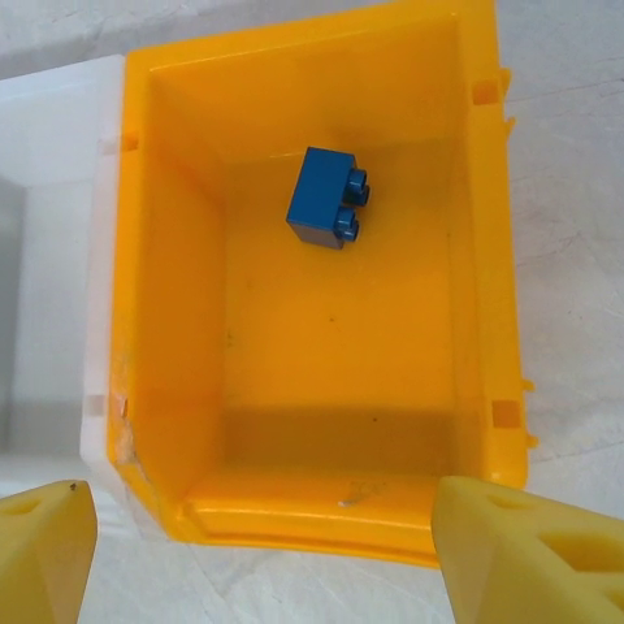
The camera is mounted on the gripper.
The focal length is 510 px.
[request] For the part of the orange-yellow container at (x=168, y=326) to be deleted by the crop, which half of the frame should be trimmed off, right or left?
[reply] Left
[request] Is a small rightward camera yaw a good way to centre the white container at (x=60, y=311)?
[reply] No
